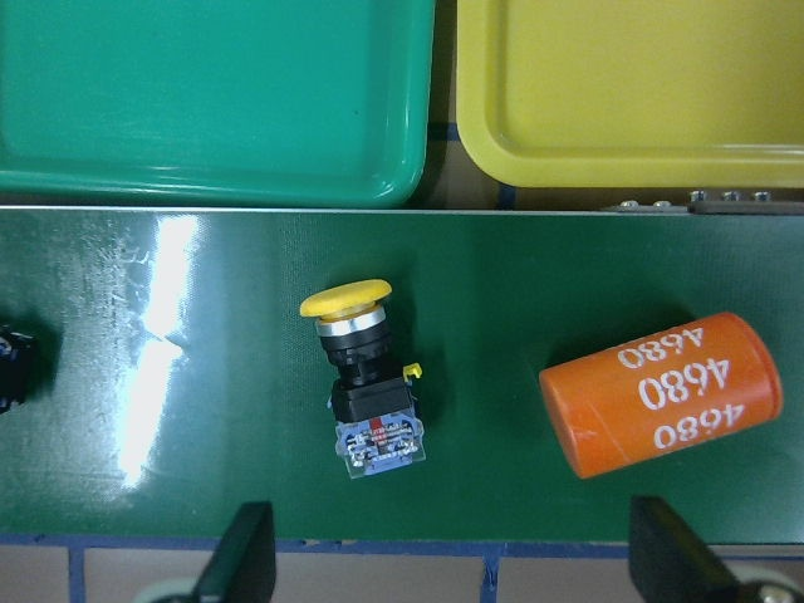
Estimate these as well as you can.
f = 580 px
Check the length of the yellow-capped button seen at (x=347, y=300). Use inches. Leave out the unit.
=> 1.5
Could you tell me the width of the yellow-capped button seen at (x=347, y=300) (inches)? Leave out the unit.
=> 0.5
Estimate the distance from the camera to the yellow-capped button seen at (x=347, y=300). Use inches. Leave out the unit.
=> 9.0
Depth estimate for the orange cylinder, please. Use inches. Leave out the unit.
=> 8.6
